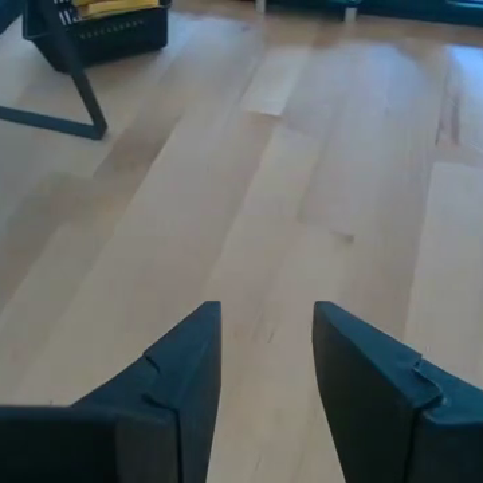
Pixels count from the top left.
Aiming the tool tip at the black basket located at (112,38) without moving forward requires thirteen centimetres to the left and eleven centimetres up.
